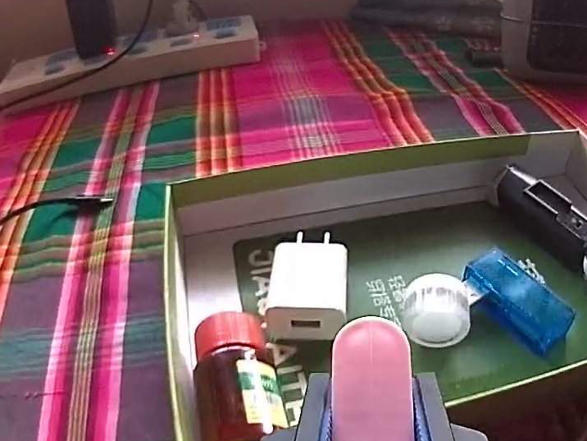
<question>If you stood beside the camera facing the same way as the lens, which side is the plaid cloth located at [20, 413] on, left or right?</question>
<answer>left</answer>
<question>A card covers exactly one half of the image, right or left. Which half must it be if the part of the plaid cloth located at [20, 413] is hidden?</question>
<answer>left</answer>
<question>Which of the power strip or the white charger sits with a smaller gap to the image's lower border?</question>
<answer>the white charger</answer>
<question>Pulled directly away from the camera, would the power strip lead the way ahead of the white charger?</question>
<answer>yes</answer>
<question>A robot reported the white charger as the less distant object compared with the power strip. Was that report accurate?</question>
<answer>yes</answer>
